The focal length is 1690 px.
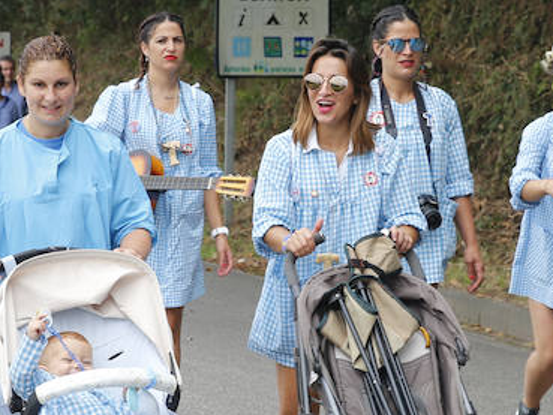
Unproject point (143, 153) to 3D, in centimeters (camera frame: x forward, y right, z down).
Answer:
(792, -62, -25)

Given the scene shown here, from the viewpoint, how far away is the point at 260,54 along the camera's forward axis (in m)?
17.4

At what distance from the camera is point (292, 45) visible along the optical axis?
17511mm

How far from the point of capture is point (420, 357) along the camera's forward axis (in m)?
5.54

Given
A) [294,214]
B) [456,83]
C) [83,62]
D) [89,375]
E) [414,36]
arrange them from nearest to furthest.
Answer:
[89,375], [294,214], [414,36], [456,83], [83,62]

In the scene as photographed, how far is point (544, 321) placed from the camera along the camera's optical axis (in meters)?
7.97

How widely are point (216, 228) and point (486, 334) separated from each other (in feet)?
17.7

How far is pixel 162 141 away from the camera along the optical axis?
26.2 ft

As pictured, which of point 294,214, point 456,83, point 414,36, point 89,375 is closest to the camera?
point 89,375

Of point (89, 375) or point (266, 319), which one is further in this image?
point (266, 319)

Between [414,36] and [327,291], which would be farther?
[414,36]

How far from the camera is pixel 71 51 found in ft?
18.3

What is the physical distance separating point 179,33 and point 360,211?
2.03 m

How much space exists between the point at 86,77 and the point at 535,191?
24808mm

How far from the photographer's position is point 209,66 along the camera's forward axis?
25160 mm

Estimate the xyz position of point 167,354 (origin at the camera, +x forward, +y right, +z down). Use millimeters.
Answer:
(5271, -342, 459)

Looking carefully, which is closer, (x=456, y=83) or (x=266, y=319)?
(x=266, y=319)

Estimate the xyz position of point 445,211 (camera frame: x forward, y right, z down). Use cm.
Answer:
(768, 76, 2)

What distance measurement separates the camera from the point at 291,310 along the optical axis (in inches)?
241

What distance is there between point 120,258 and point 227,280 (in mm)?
9969

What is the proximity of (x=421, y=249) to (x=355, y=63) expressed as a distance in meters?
1.42

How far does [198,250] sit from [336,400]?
2787 millimetres

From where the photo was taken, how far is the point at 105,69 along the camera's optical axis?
3094 centimetres
